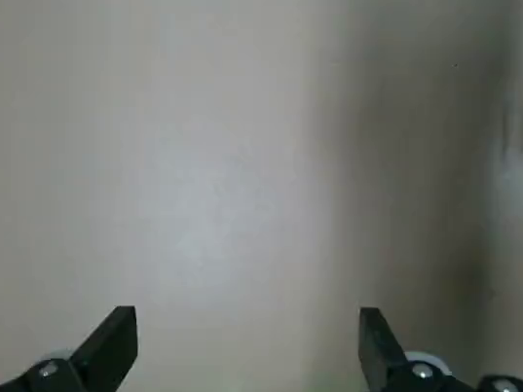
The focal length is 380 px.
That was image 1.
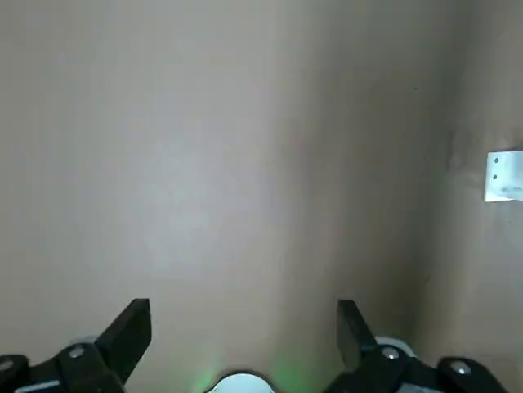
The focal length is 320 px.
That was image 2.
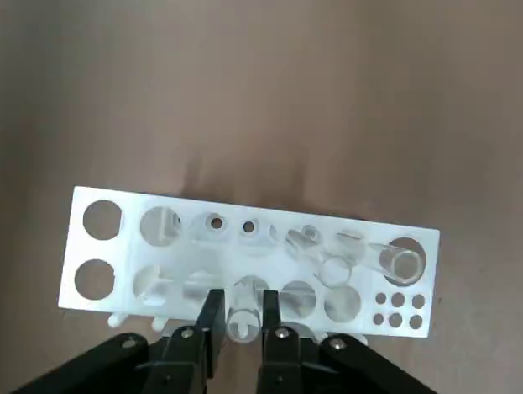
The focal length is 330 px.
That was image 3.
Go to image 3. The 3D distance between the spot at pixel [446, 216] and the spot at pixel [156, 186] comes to twenty-six centimetres.
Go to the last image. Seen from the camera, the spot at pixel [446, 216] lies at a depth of thirty centimetres.
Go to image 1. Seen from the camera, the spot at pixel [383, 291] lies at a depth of sixty-four centimetres.
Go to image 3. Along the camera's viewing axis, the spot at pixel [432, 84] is thirty centimetres out.
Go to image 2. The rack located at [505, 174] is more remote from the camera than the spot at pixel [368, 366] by fifty-four centimetres.
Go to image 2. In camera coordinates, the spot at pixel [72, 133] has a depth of fifty-eight centimetres.
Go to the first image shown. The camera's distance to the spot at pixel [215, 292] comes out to sixty-five centimetres.
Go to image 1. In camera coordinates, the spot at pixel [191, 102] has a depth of sixty centimetres.
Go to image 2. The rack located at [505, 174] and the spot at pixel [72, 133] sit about eighty-four centimetres from each other.
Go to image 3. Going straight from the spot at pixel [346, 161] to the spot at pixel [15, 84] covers twenty-nine centimetres.
